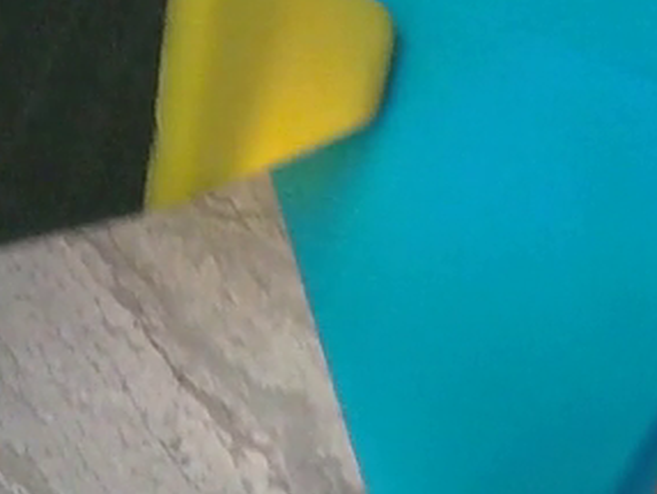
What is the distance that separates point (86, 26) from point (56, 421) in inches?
4.22

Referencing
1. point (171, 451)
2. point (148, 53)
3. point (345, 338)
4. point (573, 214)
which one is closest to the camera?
point (148, 53)

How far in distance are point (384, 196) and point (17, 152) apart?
5.4 centimetres

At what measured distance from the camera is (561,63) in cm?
11.2

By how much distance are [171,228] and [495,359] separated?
5.9 centimetres

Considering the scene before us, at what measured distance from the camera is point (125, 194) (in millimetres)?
97

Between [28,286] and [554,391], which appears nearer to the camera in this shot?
[554,391]

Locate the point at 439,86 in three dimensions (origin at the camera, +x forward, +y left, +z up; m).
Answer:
(0.121, -0.015, 0.021)

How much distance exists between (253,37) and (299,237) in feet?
0.146

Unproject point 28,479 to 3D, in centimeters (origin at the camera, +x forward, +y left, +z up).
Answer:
(18.4, 6.3, -4.9)

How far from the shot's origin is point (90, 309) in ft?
0.542

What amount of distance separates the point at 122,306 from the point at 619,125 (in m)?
0.092

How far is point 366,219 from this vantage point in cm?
13.0

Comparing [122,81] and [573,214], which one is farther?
[573,214]

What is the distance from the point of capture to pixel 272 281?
0.465ft

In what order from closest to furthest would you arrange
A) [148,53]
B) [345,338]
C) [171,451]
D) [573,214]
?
[148,53], [573,214], [345,338], [171,451]

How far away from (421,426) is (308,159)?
4.2 centimetres

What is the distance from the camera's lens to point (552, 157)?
114 mm

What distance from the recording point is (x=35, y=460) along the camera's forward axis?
181mm

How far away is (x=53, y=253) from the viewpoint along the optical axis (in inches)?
6.63

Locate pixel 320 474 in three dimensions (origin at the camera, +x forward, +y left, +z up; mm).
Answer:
(143, 2, -36)

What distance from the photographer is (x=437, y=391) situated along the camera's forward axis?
12.8cm

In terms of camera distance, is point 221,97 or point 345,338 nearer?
point 221,97
